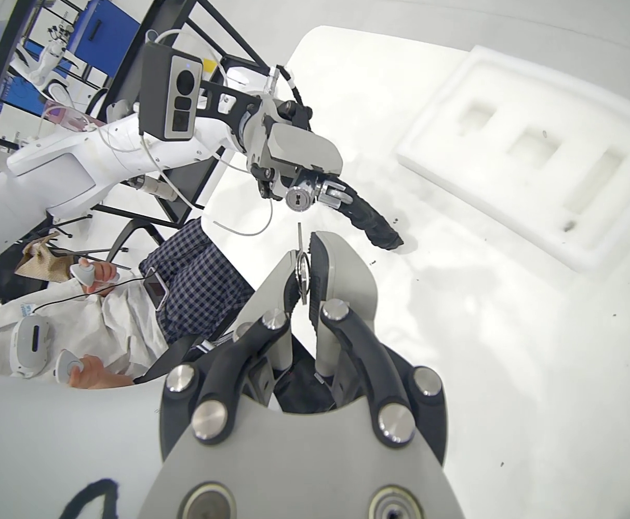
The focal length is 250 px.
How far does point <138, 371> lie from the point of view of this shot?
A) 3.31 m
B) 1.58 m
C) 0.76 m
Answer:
C
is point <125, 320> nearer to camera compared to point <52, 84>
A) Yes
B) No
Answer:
A
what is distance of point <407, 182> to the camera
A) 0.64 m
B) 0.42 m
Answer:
B
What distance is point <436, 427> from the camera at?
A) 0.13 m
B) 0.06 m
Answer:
B
